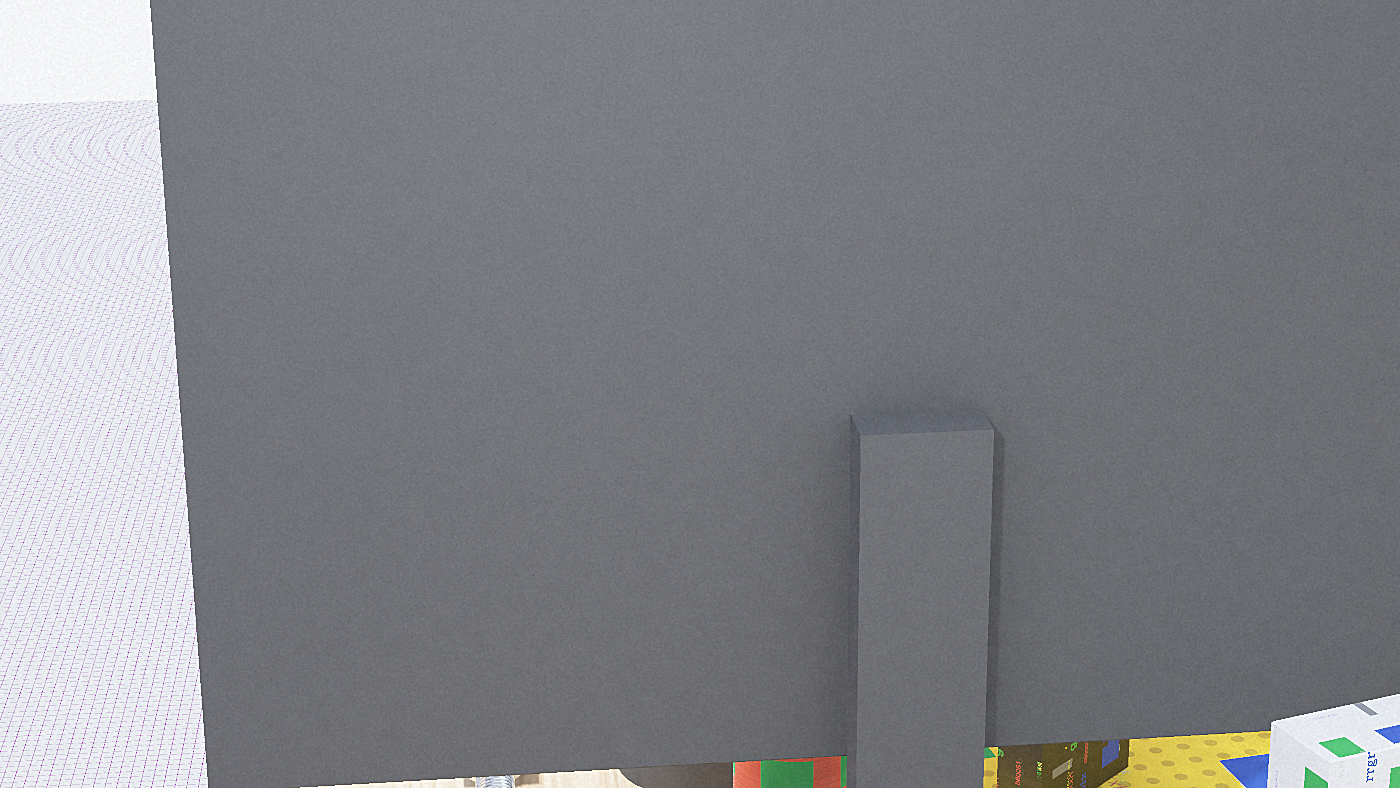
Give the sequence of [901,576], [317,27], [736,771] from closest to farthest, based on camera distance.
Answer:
[317,27]
[901,576]
[736,771]

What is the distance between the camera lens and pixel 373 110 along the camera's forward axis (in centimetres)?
108.3

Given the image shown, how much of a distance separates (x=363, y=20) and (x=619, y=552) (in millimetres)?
247

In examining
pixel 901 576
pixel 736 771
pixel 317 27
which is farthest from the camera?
pixel 736 771

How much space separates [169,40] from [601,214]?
0.182 metres

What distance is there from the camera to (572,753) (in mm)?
1185

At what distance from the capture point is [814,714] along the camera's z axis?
1192 mm

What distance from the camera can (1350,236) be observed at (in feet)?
3.762

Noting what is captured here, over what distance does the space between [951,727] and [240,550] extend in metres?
0.307

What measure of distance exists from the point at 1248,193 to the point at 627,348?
26.2 cm

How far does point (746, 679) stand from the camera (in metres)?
1.183

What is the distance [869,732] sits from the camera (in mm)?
1168

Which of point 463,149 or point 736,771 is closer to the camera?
point 463,149

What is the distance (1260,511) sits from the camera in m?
1.184

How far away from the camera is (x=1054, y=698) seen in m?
1.202

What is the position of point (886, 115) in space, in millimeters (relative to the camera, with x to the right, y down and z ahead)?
(75, -111, 1107)

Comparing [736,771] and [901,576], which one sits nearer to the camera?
[901,576]

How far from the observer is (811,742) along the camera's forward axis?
3.924ft

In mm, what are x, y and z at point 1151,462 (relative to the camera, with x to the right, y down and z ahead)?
(191, 29, 1170)

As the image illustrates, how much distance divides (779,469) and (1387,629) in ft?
0.926

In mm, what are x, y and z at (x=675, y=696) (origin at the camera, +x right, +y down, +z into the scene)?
(-10, 129, 1182)

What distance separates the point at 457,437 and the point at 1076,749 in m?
0.430

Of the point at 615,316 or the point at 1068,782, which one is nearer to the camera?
the point at 615,316
